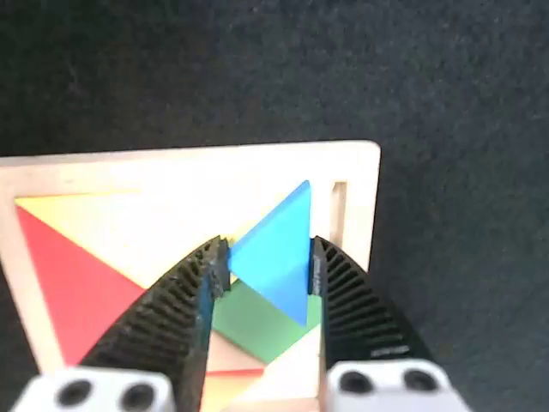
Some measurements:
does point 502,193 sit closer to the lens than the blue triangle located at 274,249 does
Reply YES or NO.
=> NO.
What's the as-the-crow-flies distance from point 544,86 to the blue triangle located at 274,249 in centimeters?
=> About 11 centimeters.
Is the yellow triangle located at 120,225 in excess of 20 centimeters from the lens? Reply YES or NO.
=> NO.
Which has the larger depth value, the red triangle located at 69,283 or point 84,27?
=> The red triangle located at 69,283.
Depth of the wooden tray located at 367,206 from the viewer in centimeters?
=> About 14 centimeters.
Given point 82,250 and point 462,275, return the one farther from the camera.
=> Point 462,275.
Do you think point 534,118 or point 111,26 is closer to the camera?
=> Point 111,26.
